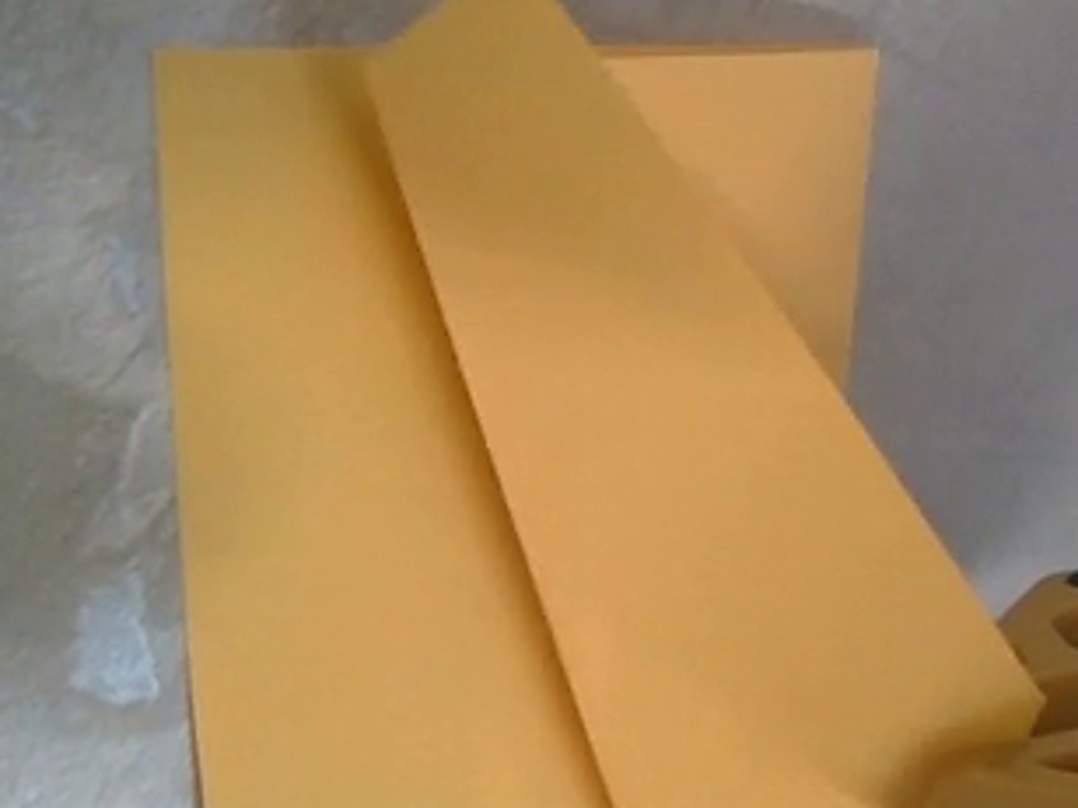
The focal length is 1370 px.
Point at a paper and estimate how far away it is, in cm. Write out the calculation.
Pixel: (383, 687)
Opposite edges: (204, 795), (849, 420)
Apparent size = √((849 - 204)² + (795 - 420)²) = 746 px
Actual size ≈ 7.0 cm
Distance = focal length × actual size / apparent size = 1370 × 7.0 / 746 = 12.9 cm
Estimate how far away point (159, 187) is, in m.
0.103
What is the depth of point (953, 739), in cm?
15.5
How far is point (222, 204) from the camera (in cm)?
10.8
